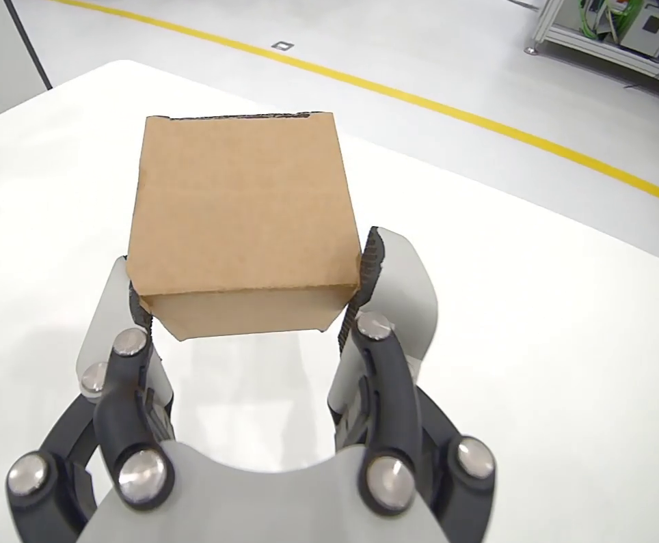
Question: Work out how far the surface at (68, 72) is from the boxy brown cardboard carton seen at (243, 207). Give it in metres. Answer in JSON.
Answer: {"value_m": 2.541}

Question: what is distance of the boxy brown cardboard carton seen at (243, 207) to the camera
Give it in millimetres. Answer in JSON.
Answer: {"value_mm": 120}

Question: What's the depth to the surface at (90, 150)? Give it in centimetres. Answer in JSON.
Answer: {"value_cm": 38.9}

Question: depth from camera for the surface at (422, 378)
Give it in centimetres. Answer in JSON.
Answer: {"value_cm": 27.4}

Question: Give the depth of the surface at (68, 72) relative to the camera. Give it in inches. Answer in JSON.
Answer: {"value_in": 67.5}

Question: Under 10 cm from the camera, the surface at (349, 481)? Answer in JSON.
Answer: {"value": true}

